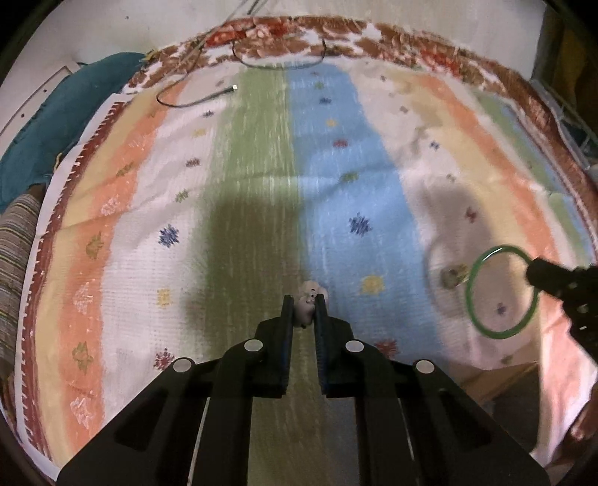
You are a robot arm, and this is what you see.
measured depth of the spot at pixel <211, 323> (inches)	7
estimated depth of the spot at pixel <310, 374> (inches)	6
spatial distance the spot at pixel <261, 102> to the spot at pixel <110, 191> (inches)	11
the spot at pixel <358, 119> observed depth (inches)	12
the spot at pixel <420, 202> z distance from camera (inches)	9
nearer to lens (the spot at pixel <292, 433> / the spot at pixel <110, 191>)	spot at pixel <292, 433>
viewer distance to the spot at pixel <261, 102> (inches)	12
